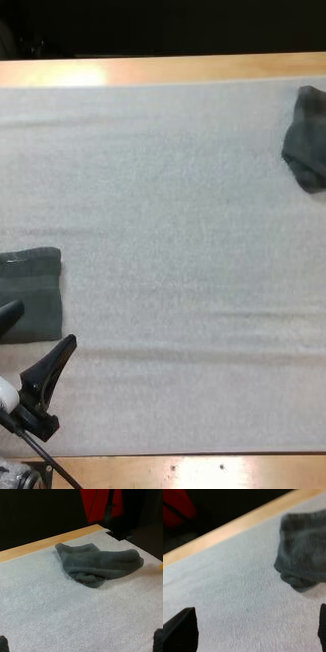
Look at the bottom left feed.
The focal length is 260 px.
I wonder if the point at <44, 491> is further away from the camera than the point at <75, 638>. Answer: yes
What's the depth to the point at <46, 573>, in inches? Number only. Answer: 26.0
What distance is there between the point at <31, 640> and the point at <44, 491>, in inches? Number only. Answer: 27.3
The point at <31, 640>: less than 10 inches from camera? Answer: no
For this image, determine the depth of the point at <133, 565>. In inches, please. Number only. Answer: 26.7
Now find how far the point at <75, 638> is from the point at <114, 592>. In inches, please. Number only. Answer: 6.7
